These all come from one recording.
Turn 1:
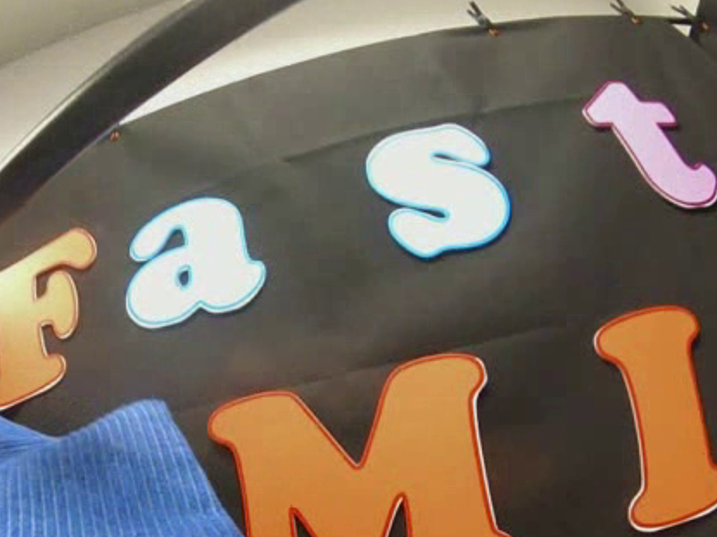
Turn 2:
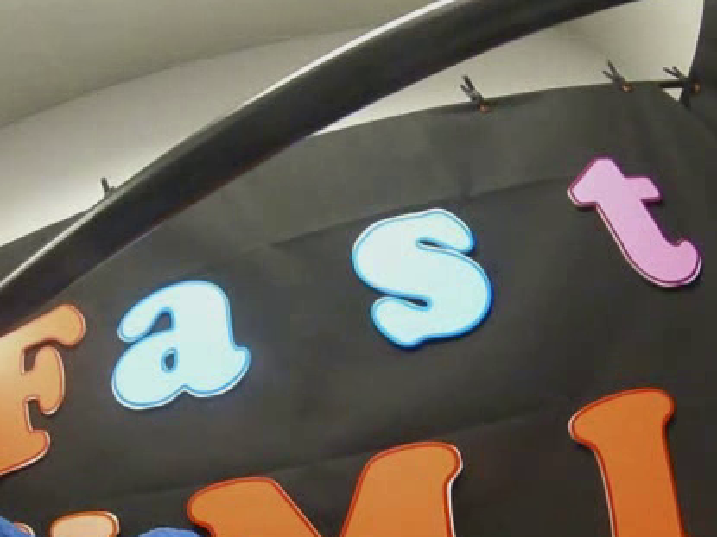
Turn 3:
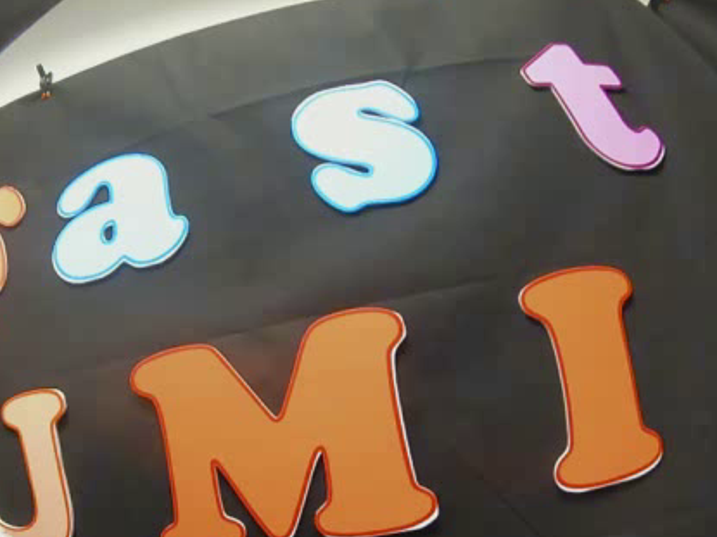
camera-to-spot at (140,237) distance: 793 mm.
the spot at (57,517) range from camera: 620 mm.
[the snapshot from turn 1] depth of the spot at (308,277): 796 mm.
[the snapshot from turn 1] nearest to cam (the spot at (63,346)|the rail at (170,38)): The rail at (170,38).
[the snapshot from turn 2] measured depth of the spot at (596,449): 631 mm.
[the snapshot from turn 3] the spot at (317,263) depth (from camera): 735 mm.
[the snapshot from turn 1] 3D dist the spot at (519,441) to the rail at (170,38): 615 mm.
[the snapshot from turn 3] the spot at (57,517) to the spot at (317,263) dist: 551 mm.
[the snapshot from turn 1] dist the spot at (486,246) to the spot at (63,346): 693 mm.
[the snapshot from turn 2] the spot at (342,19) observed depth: 2393 mm.
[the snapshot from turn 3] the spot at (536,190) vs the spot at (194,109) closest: The spot at (536,190).
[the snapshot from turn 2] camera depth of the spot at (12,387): 839 mm.
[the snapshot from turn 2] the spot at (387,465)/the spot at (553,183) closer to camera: The spot at (387,465).
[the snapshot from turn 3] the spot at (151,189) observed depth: 839 mm.
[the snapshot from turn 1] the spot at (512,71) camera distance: 988 mm.
